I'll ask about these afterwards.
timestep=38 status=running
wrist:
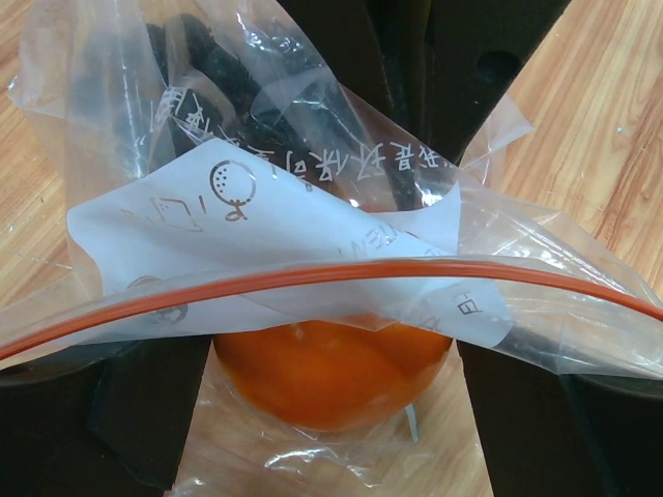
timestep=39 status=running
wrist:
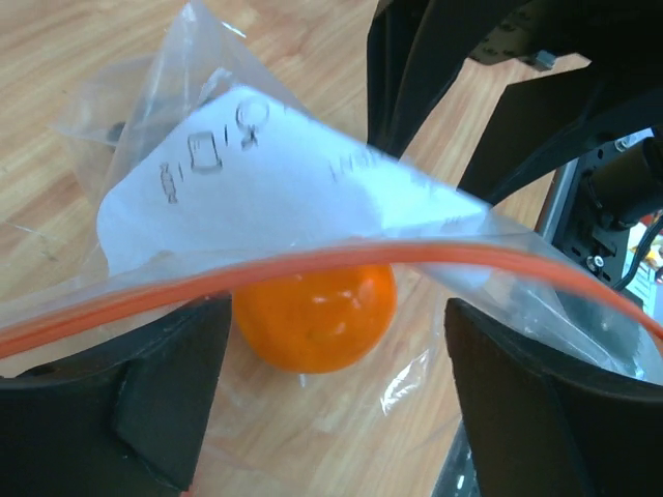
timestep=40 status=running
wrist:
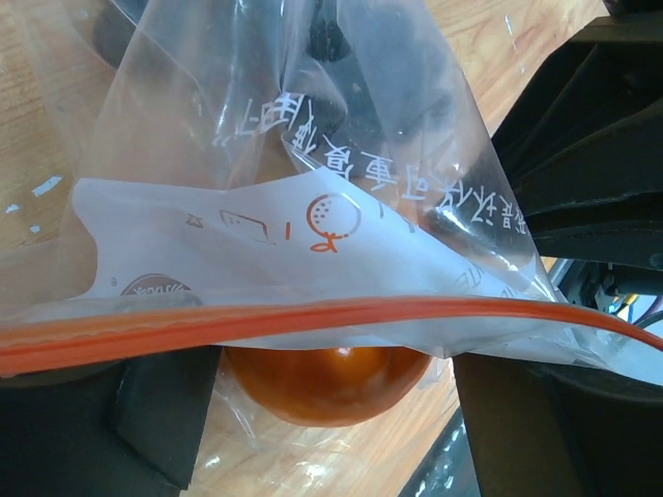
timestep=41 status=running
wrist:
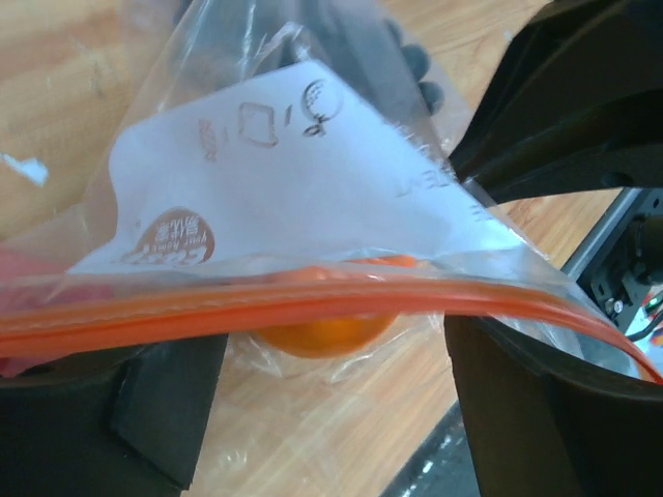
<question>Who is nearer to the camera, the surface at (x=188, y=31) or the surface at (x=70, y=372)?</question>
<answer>surface at (x=70, y=372)</answer>
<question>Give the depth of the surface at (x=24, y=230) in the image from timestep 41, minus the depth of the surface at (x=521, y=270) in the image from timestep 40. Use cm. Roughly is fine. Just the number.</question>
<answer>6</answer>
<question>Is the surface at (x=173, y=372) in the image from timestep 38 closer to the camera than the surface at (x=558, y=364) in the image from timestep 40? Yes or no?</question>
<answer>no</answer>
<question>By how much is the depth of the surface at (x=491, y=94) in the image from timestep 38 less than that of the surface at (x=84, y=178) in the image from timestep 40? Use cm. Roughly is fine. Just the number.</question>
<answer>3</answer>
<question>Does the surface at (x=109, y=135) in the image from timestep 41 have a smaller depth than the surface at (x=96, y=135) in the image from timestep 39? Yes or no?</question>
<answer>yes</answer>
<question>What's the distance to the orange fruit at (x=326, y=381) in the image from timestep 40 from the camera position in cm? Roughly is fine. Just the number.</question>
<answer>12</answer>
